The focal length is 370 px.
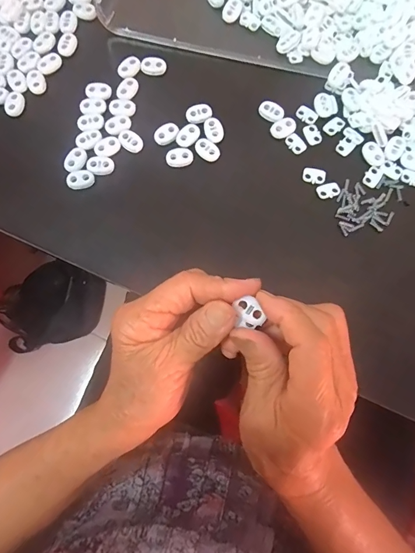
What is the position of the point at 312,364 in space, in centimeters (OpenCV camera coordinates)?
(5.5, 4.6, 19.2)

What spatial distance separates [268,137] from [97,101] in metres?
0.152

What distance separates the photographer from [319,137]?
1.056 ft

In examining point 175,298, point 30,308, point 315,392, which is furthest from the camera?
point 30,308

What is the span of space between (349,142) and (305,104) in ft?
0.170

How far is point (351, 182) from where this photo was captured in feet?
1.021

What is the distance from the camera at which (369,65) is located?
1.081ft

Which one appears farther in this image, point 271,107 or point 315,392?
point 271,107

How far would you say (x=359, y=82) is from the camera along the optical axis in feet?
1.060

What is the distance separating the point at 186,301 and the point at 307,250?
0.132m

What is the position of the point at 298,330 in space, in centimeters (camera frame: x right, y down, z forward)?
(4.9, 2.9, 19.9)

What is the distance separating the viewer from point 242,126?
12.57 inches

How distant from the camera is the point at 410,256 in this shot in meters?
0.302

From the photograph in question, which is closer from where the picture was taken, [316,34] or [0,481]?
[0,481]

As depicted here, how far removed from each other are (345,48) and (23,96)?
289 millimetres

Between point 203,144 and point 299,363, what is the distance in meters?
0.206

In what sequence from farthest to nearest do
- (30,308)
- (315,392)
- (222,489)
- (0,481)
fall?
1. (30,308)
2. (222,489)
3. (0,481)
4. (315,392)

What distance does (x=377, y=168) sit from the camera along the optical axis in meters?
0.314

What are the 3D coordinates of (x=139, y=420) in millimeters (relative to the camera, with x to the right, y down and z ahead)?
(-41, 86, 220)

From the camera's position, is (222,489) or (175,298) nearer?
(175,298)

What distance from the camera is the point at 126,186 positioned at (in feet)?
1.029

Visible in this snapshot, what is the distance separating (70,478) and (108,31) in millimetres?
374

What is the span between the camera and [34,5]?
34.3 cm
